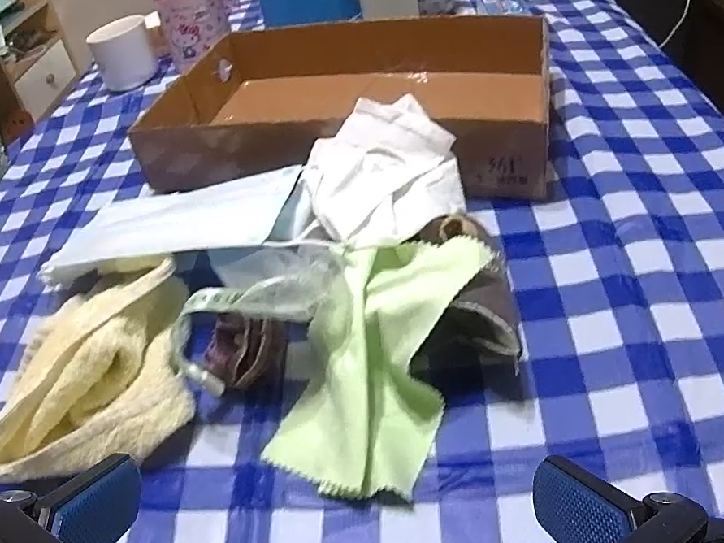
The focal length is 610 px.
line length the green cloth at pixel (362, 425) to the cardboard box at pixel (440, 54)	428 mm
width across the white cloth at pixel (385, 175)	103 mm
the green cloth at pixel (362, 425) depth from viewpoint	290 mm
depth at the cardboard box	566 mm
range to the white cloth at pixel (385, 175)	378 mm
